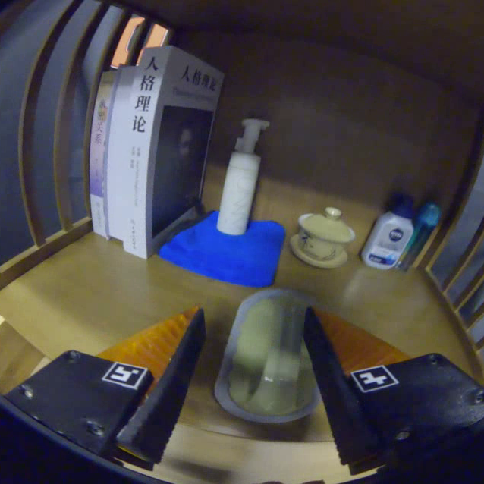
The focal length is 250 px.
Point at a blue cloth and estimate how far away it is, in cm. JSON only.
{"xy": [237, 259], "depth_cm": 27.5}
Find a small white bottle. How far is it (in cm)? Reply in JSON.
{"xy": [392, 230], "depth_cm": 32.7}
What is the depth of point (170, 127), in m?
0.23
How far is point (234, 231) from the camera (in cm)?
33.9
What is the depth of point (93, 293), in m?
0.18
